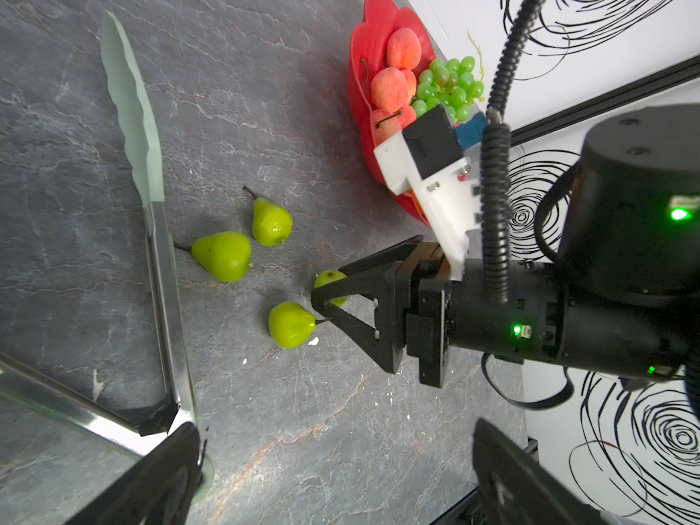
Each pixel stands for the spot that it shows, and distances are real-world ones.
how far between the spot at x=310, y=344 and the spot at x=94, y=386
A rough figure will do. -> Roughly 6 in in a straight line.
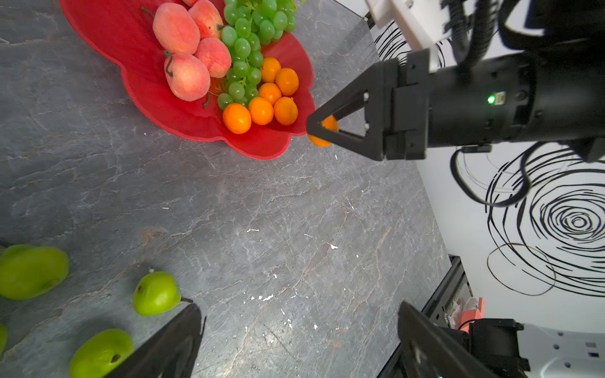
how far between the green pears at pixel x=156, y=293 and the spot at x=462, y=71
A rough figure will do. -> Roughly 11 in in a straight line.
